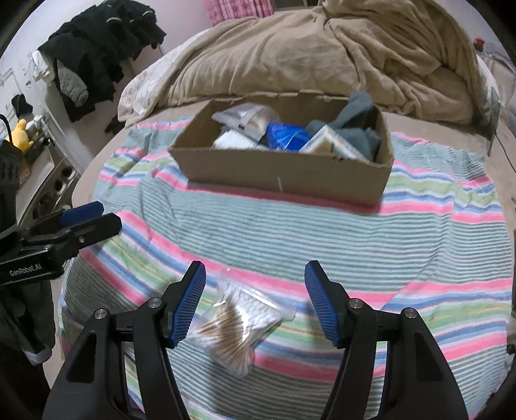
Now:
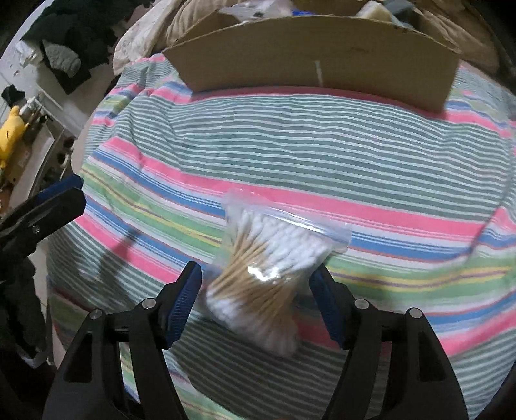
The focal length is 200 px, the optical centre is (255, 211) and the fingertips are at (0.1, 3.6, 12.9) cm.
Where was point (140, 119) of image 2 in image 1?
[148, 198]
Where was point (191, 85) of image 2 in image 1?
[187, 175]
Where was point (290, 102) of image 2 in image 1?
[256, 208]
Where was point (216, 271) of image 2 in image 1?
[203, 319]
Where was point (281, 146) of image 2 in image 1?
[246, 243]
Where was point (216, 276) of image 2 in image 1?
[203, 322]
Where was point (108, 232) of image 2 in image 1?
[126, 285]
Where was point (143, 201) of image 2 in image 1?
[152, 266]
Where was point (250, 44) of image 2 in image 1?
[231, 160]
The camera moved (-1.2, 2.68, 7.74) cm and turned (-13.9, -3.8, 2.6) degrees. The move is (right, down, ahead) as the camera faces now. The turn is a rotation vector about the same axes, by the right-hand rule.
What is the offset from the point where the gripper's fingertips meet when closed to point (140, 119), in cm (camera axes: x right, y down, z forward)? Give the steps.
Match in image 1: (148, 198)
Lens distortion: too large to triangulate
Estimated depth ≈ 17.1 cm
Right of the camera ≈ -12.3 cm
Down from the camera ≈ -9.9 cm
Offset = (right, down, depth) - fingertips = (-12.3, -9.9, 17.1) - (0.1, 3.6, 12.9) = (-12.4, -13.5, 4.2) cm
Between the fingers? no
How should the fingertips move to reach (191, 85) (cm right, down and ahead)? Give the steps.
Match in image 1: (187, 175)
Lens distortion: too large to triangulate
Estimated depth ≈ 17.9 cm
Right of the camera ≈ -7.0 cm
Down from the camera ≈ -13.9 cm
Offset = (right, down, depth) - fingertips = (-7.0, -13.9, 17.9) - (0.1, 3.6, 12.9) = (-7.1, -17.5, 5.0) cm
Between the fingers? no
